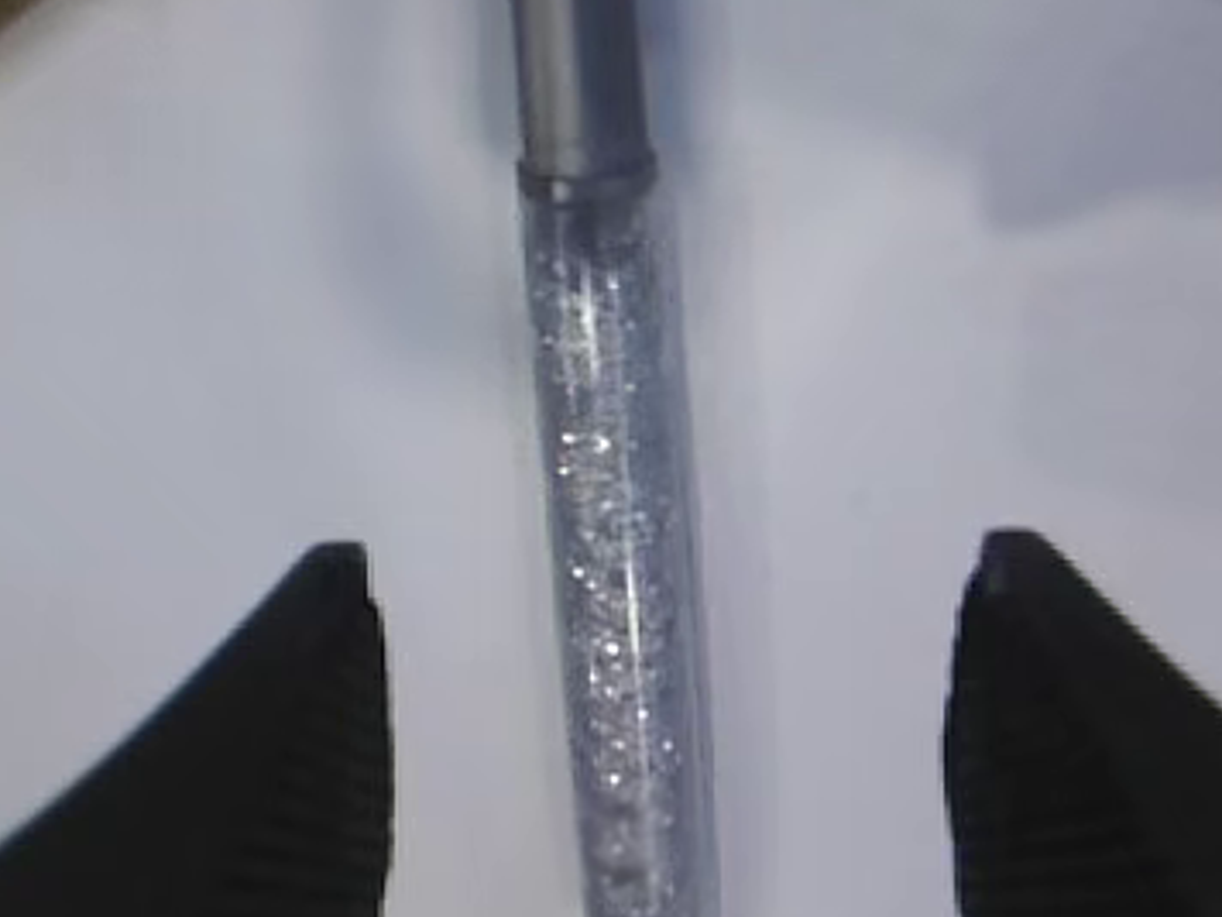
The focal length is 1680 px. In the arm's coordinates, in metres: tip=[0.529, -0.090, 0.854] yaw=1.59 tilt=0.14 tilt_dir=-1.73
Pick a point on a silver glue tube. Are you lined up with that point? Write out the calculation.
Silver glue tube: at (605, 534)
Where the gripper would land: (721, 260)
Error right in the image ≈ -0.010 m
Error up in the image ≈ -0.025 m
Image right, in the arm's axes = (cos(yaw), sin(yaw)) = (cos(1.59), sin(1.59)) = (-0.019, 1.000)
Image up, in the arm's axes = (-sin(yaw), cos(yaw)) = (-1.000, -0.019)
Move = error right × image right + error up × image up = -0.010 × (-0.019, 1.000) + (-0.025) × (-1.000, -0.019) = (0.025, -0.010) m
Target = tip + move = (0.529, -0.090) + (0.025, -0.010) = (0.554, -0.100) m
Length of the move = √(0.025² + (-0.010)²) = 0.027 m
Lined up (within 0.02 m)? 0.027 ≥ 0.02, so no
